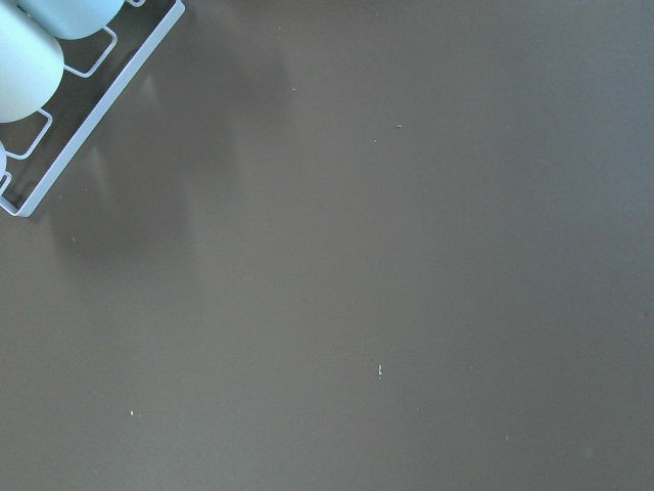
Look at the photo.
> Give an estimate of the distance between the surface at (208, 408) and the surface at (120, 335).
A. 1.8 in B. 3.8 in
B
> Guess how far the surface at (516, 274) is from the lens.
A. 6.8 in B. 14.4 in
B
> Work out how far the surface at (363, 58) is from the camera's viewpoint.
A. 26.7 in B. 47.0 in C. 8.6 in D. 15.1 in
D
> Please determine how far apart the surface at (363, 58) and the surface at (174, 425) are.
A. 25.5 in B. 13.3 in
B
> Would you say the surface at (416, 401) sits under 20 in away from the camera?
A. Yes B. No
A
